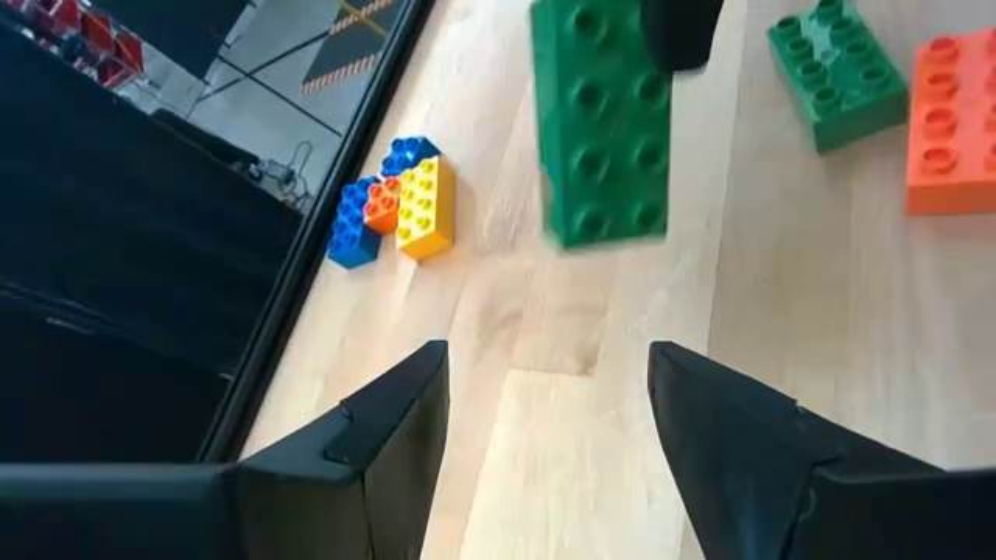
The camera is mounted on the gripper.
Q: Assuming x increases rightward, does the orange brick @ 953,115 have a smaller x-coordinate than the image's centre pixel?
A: No
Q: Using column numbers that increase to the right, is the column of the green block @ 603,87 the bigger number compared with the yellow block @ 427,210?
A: Yes
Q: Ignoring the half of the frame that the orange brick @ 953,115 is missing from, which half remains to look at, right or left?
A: Right
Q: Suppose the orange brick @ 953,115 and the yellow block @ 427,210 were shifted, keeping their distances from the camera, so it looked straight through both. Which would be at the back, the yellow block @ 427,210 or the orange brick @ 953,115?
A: The yellow block
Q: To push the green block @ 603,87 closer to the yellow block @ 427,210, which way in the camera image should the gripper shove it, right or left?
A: Left
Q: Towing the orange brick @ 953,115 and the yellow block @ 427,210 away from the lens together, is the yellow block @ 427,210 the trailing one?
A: No
